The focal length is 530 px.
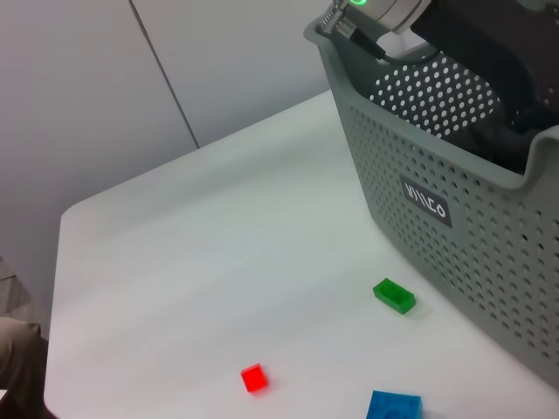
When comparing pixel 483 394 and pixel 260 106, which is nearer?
pixel 483 394

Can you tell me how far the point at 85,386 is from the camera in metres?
0.453

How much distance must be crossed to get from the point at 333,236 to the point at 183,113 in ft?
1.353

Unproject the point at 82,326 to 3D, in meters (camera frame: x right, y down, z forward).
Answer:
(-0.199, 0.113, 0.524)

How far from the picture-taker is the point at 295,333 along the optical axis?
0.422 meters

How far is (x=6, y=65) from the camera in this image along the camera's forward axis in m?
0.726

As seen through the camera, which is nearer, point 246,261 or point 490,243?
point 490,243

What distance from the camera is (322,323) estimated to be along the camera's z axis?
0.420 metres

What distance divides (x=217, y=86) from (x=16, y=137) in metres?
0.301

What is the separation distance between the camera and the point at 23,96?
752mm

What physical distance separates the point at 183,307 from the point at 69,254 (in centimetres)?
23.5

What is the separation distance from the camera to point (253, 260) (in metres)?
0.517

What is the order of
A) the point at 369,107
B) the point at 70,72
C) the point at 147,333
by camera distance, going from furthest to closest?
the point at 70,72, the point at 147,333, the point at 369,107

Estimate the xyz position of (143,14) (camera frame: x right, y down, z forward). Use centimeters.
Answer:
(-19.5, -27.3, 73.6)

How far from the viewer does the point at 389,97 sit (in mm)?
498

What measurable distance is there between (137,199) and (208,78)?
0.721 ft

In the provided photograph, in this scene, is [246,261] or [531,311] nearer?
[531,311]

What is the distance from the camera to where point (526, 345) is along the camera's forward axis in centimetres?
31.4

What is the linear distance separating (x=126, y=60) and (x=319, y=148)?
31.8cm

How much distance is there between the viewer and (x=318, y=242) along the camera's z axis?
0.507m

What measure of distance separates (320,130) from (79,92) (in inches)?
13.99

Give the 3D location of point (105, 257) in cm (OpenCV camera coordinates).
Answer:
(-20.9, 5.2, 61.9)

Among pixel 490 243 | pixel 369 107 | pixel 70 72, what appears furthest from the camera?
pixel 70 72
